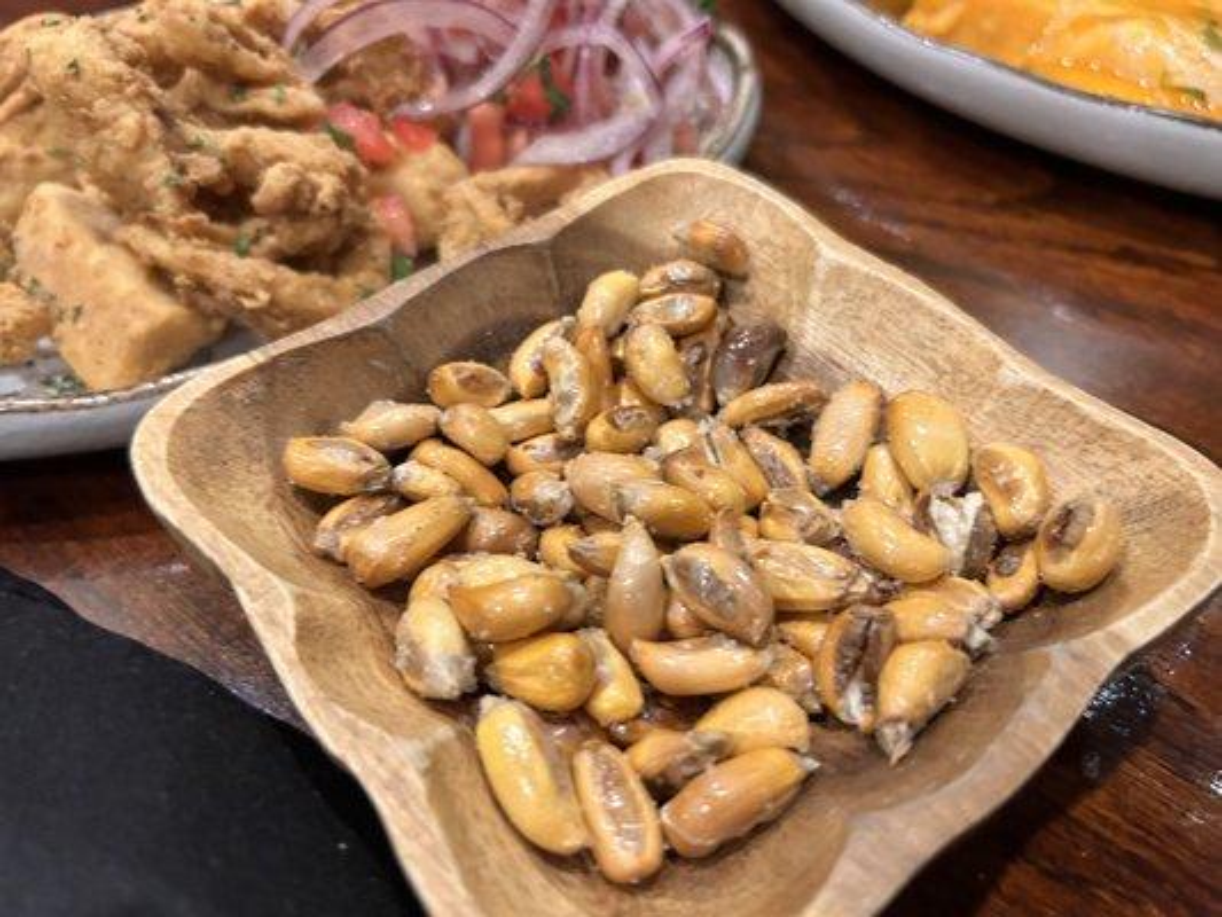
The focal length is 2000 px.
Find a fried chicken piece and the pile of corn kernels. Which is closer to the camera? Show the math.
Fried chicken piece: pixel (260, 280), depth: about 28.1 cm
Pile of corn kernels: pixel (684, 558), depth: about 22.6 cm
Depths: 22.6 < 28.1
Answer: pile of corn kernels
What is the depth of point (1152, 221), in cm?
32.3
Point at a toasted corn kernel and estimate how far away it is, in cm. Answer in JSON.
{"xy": [528, 776], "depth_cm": 21.2}
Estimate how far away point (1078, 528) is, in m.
0.23
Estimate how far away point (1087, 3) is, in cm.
33.7
